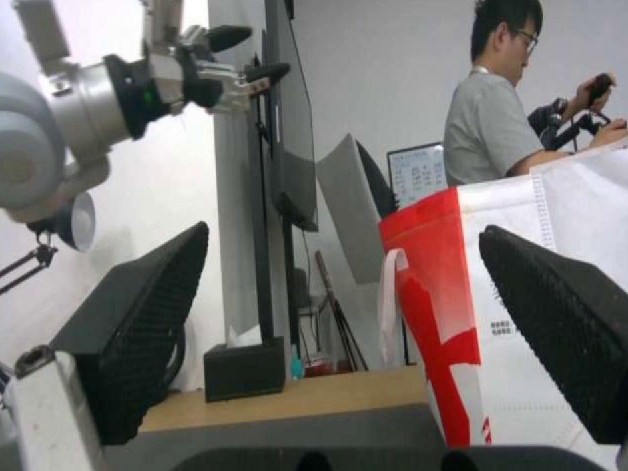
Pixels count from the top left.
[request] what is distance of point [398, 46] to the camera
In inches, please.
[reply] Around 125.9 in.
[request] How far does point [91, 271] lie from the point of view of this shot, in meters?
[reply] 1.023 m, roughly.
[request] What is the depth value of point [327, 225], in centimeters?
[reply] I'd say 315.0 cm.
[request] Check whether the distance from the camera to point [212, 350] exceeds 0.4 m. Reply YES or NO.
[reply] YES.
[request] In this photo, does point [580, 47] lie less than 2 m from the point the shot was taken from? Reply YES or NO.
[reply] NO.
